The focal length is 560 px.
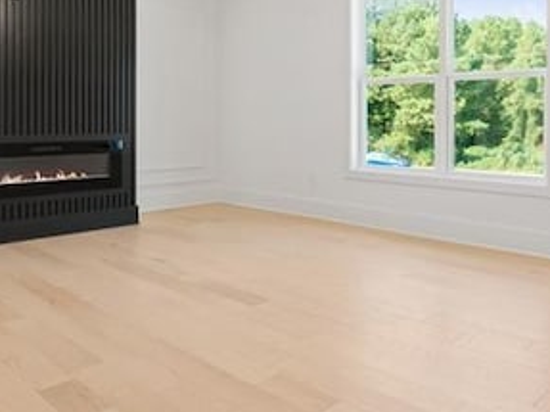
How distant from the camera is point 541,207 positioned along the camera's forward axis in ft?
15.3

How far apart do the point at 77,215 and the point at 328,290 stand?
2.80 m

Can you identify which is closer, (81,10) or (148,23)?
(81,10)

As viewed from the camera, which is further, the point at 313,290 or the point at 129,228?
the point at 129,228

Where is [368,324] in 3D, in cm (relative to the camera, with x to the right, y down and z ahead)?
(48, 61, 310)

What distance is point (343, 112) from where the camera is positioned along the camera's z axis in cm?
586

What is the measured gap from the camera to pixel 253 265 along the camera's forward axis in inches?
167

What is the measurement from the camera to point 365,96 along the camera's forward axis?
582 centimetres

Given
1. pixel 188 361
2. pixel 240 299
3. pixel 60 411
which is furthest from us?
pixel 240 299

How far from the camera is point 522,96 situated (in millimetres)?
4764

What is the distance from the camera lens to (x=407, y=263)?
4.38 m

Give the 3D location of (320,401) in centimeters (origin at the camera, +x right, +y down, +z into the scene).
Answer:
(17, 73, 228)

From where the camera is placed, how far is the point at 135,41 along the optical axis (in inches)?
222

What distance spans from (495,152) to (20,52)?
14.1 feet

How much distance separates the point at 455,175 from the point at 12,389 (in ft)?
13.5

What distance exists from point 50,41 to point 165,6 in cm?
182

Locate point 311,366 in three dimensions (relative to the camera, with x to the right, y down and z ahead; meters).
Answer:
(0.15, 0.69, 2.58)

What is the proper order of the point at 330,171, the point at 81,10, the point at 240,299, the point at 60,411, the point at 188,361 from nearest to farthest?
the point at 60,411, the point at 188,361, the point at 240,299, the point at 81,10, the point at 330,171

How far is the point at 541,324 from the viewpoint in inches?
125

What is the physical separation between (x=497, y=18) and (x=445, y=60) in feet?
1.86

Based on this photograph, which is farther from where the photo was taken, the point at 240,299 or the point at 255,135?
the point at 255,135

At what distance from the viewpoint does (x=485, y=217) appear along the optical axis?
4974 mm

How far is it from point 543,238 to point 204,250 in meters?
2.72
